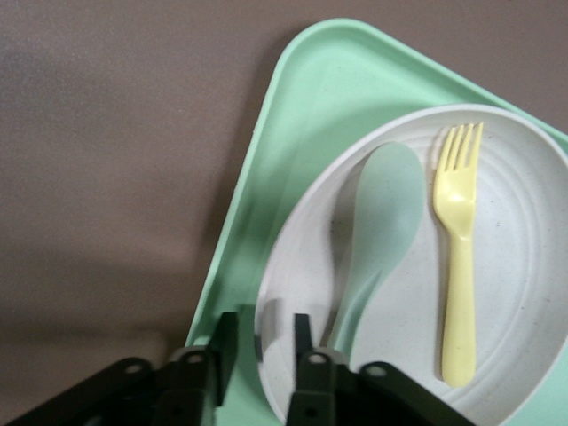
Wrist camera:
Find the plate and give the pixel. (524,294)
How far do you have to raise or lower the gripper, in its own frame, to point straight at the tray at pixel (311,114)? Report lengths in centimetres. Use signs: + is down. -10.9
